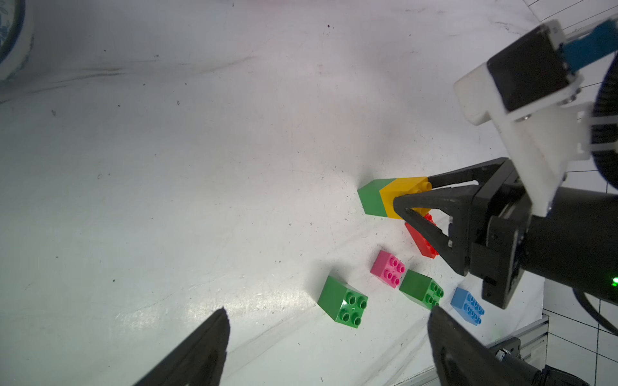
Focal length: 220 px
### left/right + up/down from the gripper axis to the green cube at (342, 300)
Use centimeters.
The in-plane displacement from the gripper axis to the green cube at (342, 300) amounts to 2.3 cm right and 9.8 cm down.

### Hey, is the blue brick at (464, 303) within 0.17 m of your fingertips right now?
no

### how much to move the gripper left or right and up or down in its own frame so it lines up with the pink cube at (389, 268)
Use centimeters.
To line the gripper up with the pink cube at (389, 268) in its own frame, it should move 8.7 cm right and 11.2 cm down.

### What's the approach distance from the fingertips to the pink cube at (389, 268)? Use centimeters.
The pink cube at (389, 268): 14.0 cm.

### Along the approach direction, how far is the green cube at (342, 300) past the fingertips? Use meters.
About 0.085 m.

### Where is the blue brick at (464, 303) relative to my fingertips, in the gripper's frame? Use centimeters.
The gripper should go 23.7 cm right, 22.3 cm down and 17.9 cm forward.

